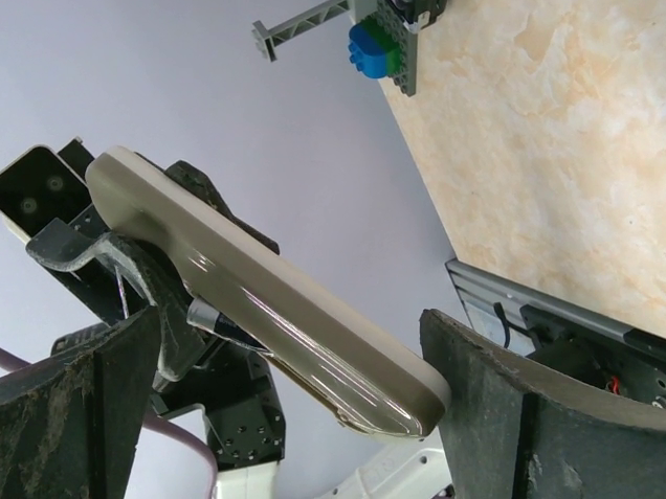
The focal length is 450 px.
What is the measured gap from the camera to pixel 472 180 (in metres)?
0.524

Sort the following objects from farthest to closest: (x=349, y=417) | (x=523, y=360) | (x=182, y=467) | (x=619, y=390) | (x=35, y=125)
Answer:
(x=182, y=467) > (x=35, y=125) > (x=619, y=390) > (x=349, y=417) > (x=523, y=360)

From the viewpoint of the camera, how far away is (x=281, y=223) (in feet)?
2.259

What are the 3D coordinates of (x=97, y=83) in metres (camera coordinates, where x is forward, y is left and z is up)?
(0.611, 0.330, 0.234)

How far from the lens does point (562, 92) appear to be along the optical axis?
1.076 ft

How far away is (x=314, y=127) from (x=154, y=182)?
0.565 meters

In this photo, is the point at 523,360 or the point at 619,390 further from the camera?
the point at 619,390

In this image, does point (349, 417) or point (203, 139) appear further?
point (203, 139)

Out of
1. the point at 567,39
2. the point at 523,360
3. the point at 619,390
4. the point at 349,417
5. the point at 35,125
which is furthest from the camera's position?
the point at 35,125

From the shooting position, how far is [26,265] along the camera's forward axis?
0.625m

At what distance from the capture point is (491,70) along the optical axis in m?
0.390

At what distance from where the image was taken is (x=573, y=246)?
0.408 metres

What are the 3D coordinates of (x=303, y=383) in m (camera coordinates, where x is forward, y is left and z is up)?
(0.128, 0.009, -0.038)

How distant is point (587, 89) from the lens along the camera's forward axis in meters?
0.306

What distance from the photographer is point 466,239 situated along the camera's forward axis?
2.054 ft

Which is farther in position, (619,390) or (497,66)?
(619,390)

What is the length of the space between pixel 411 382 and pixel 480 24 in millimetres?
353

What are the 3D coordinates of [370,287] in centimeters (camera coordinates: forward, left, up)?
(72.9, -5.8, -6.0)

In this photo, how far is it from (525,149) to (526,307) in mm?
206

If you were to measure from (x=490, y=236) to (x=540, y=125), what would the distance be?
8.08 inches

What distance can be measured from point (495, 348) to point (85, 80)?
68.2cm

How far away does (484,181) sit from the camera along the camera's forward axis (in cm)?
49.8

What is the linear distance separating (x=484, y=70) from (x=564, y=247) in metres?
0.173
